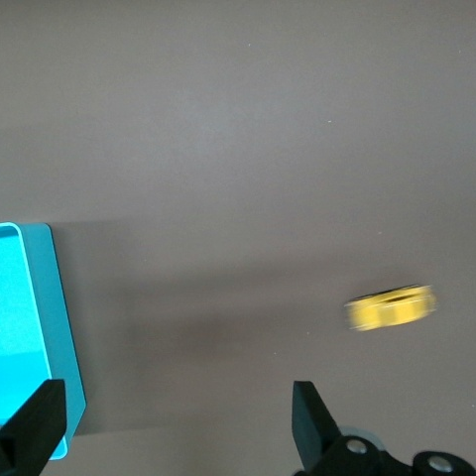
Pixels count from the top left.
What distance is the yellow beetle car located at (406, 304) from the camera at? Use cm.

54.3

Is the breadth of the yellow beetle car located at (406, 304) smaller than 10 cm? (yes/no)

Yes

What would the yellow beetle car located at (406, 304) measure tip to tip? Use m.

0.129

